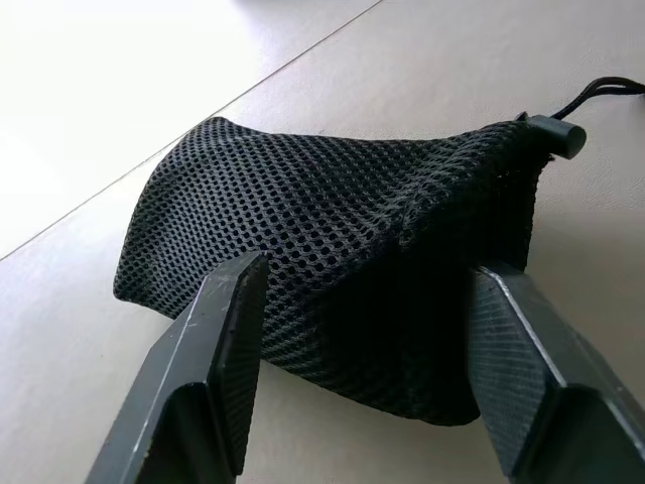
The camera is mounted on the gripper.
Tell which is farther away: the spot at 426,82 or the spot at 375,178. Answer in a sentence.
The spot at 426,82 is the more distant one.
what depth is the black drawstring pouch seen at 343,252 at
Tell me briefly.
9.9 cm or so.
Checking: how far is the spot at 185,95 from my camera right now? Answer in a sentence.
It's roughly 23.5 cm from the lens.
